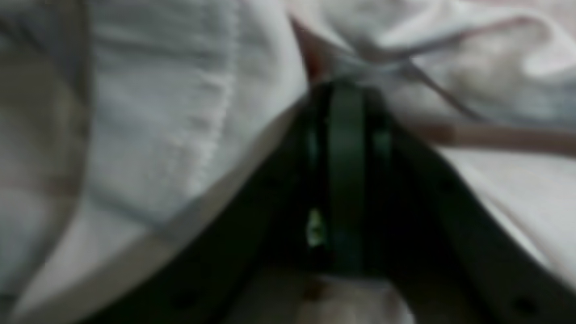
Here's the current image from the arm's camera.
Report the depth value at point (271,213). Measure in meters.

~0.077 meters.

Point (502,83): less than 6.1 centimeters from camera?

No.

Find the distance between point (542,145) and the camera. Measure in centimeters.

~11.3 centimeters.

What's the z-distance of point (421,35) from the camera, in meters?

~0.106 meters.

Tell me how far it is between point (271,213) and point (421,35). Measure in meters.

~0.061 meters.

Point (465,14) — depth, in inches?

~4.2 inches.

